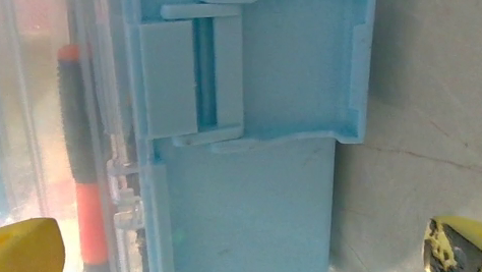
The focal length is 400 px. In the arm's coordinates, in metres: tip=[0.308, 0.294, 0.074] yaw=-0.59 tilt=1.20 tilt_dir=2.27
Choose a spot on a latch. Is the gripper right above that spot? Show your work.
Latch: pixel (291, 64)
Going straight down, the gripper lands at: (438, 189)
Gap right in the picture ≈ -0.028 m
Gap up in the picture ≈ 0.036 m
Picture right, in the arm's axes = (cos(yaw), sin(yaw)) = (cos(-0.59), sin(-0.59)) = (0.831, -0.556)
Picture up, in the arm's axes = (-sin(yaw), cos(yaw)) = (0.556, 0.831)
Move = gap right × picture right + gap up × picture up = -0.028 × (0.831, -0.556) + 0.036 × (0.556, 0.831) = (-0.003, 0.045) m
Goal = tip + move = (0.308, 0.294) + (-0.003, 0.045) = (0.305, 0.339) m
Distance to move = √((-0.003)² + 0.045²) = 0.045 m
Lined up (within 0.02 m)? 0.045 ≥ 0.02, so no
